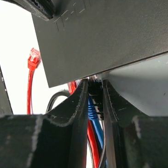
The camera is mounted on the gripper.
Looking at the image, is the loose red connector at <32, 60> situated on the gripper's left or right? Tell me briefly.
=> My answer: left.
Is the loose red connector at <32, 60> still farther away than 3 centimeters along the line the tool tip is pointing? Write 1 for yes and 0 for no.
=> 1
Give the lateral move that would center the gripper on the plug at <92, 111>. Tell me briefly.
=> 0.4 centimeters left, more or less.
